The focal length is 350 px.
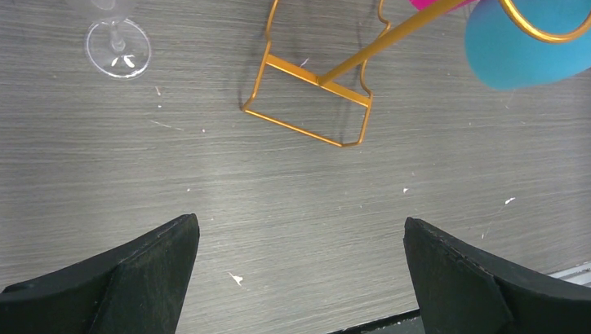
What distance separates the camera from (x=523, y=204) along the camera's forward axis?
630 mm

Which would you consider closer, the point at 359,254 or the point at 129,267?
the point at 129,267

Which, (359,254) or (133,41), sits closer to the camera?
(133,41)

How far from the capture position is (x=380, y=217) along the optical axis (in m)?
0.518

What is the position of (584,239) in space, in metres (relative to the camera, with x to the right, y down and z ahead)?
(0.597, 0.151, 0.697)

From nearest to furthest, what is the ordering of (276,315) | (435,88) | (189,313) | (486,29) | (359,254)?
1. (486,29)
2. (189,313)
3. (276,315)
4. (359,254)
5. (435,88)

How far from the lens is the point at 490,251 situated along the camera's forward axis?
0.598 meters

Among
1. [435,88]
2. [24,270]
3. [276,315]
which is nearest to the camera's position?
[24,270]

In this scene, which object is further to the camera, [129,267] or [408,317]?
[408,317]

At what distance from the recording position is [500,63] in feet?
0.888

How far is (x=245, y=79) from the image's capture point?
1.472ft

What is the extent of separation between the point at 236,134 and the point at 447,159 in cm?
34.5

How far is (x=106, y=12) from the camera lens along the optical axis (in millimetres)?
377

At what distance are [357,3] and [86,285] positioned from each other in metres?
0.523

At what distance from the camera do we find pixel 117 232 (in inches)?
15.51

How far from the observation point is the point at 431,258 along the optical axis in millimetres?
114

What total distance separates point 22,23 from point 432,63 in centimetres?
52.9

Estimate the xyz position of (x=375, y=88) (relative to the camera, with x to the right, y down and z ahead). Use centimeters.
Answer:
(11.7, -11.5, 51.8)

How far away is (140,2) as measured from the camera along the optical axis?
0.407m

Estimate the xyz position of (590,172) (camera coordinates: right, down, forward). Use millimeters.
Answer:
(612, 11, 705)

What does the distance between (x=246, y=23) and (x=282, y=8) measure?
0.176 feet

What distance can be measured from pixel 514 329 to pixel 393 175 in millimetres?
470

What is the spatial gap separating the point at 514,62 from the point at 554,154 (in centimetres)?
52.8
